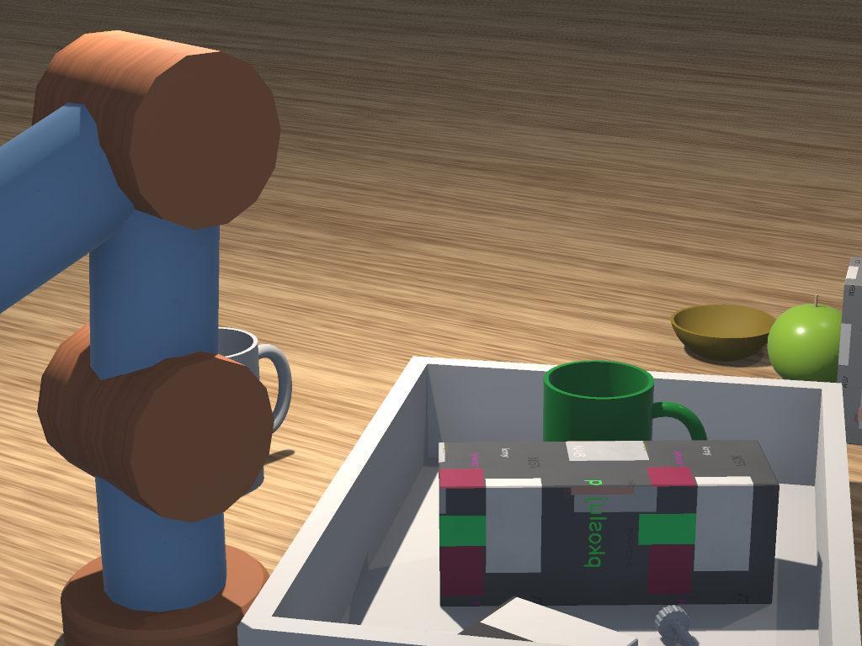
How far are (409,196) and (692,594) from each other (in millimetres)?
1017

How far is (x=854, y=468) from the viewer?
3.828 feet

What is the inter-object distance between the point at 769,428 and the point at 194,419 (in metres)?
0.44

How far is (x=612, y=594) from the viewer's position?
3.186 feet

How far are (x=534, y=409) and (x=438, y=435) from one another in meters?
0.07

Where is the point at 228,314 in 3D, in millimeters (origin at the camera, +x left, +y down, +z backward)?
(187, -8, -1512)

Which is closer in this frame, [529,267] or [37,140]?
[37,140]

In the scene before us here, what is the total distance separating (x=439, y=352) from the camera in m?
1.41

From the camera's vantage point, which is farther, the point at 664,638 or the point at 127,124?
the point at 664,638

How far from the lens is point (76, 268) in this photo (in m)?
1.66

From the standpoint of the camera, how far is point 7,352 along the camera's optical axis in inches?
55.79

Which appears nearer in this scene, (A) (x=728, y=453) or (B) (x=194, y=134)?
(B) (x=194, y=134)

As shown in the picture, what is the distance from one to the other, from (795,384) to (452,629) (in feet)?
1.05

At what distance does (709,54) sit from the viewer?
112.32 inches

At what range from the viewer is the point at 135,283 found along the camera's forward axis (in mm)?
850

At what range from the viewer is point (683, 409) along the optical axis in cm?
104.8

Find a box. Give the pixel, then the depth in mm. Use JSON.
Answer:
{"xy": [606, 522], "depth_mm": 956}

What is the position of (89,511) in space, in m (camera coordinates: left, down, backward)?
(0.231, 0.128, -1.111)
